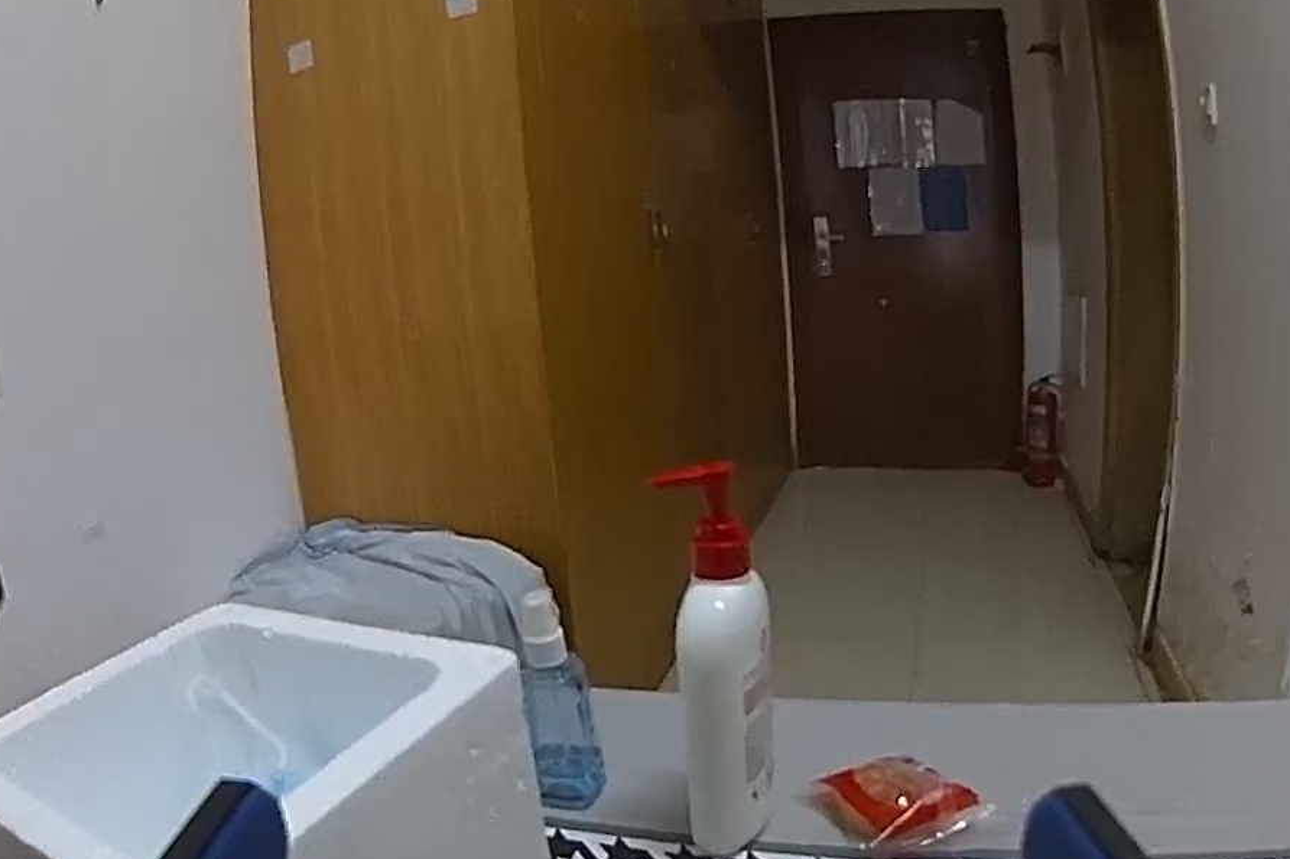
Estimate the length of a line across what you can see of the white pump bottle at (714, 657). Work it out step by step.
Actual size ≈ 4.6 cm
Opposite edges: (675, 662), (770, 652)
Apparent size = √((770 − 675)² + (662 − 652)²) = 96 px
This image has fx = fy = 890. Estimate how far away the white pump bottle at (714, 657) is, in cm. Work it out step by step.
Depth = focal length × actual size / apparent size = 890 × 4.6 / 96 = 42.6 cm
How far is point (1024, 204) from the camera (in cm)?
336.2
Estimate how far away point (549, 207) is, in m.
1.496
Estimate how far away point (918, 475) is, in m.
3.758
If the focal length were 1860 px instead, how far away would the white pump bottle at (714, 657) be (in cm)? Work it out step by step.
Depth = focal length × actual size / apparent size = 1860 × 4.6 / 96 = 89.1 cm
